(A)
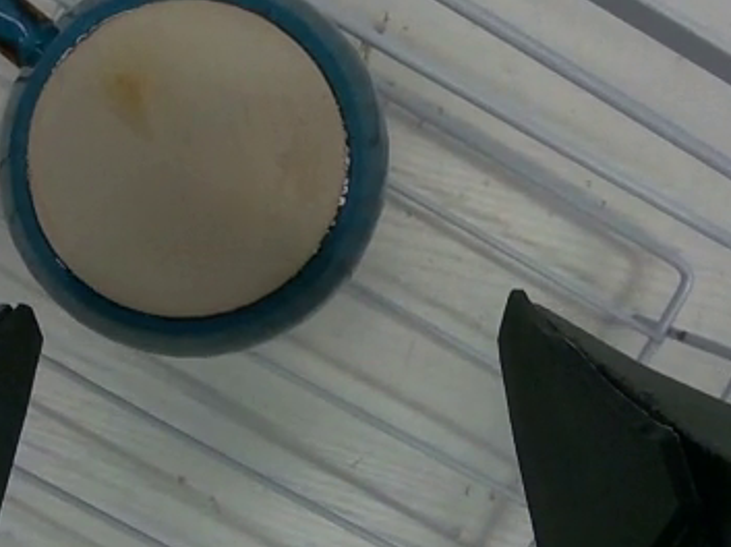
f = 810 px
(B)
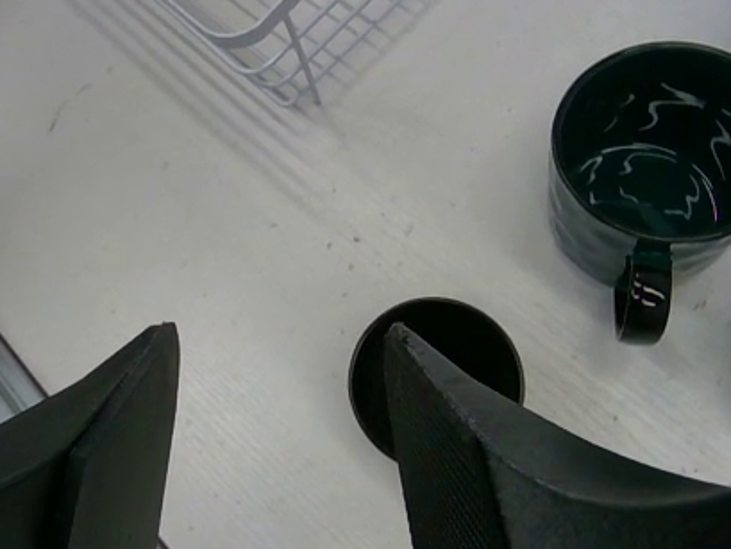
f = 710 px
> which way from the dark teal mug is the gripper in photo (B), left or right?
left
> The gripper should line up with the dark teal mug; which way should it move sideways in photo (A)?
left
